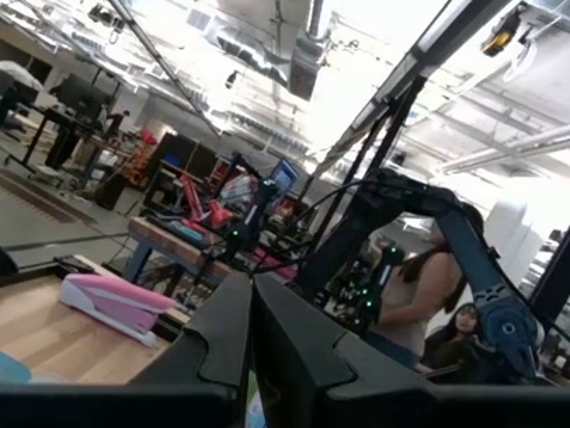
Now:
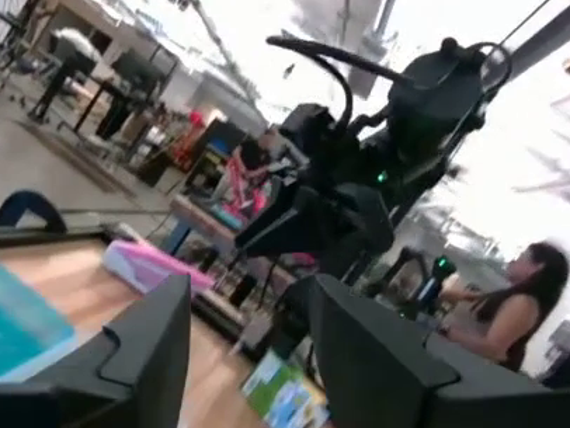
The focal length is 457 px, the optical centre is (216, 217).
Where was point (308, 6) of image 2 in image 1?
[241, 15]
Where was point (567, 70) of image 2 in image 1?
[487, 52]
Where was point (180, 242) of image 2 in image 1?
[143, 262]
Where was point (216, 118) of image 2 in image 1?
[167, 133]
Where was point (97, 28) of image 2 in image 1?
[35, 57]
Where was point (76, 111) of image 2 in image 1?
[23, 143]
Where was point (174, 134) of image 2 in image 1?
[127, 154]
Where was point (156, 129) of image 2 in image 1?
[107, 152]
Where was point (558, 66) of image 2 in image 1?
[478, 49]
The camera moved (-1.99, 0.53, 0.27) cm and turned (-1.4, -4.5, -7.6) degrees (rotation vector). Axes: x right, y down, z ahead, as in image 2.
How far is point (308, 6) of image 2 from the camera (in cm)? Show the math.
In image 1: (241, 15)
Lens distortion: small
Corrected for the turn = (241, 15) rotated by (1.4, 4.5, 7.6) degrees = (306, 7)
Disparity in x = 306 - 308 = -2 px, too small to triangulate
Estimated depth ≈ 426.6 cm
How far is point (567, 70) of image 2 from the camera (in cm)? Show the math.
In image 1: (487, 52)
Lens distortion: too large to triangulate
Estimated depth ≈ 232.7 cm
